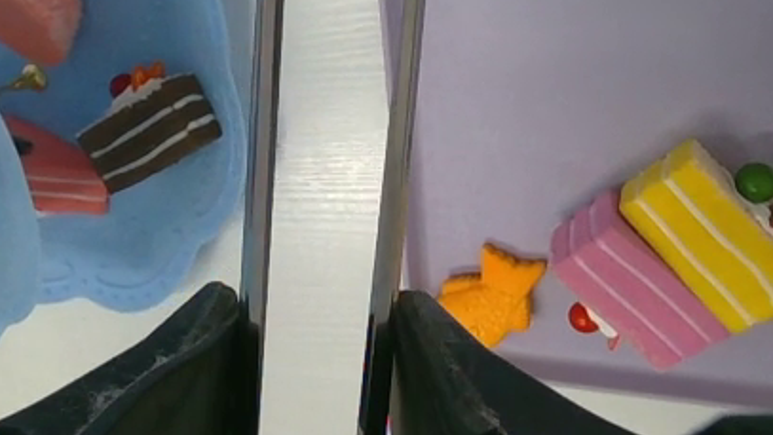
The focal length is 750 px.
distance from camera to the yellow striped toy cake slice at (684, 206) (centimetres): 26
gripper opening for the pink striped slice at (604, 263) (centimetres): 3
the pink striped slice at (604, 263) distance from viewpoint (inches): 11
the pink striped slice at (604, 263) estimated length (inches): 3
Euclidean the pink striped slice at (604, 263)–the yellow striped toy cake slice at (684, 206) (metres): 0.03
